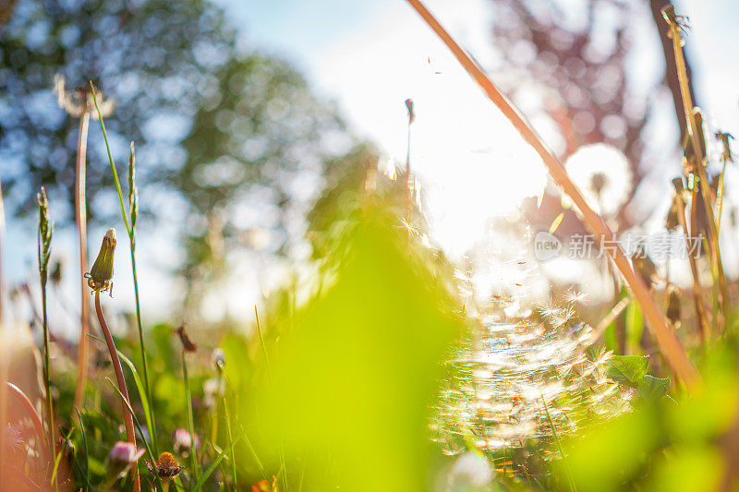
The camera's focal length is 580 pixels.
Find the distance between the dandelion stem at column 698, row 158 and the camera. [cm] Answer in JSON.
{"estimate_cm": 25.8}
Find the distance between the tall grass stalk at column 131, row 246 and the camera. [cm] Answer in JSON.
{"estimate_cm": 22.6}
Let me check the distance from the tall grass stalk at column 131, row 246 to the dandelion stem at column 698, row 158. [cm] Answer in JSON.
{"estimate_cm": 24.6}
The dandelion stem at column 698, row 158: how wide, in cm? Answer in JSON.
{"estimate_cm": 0.4}
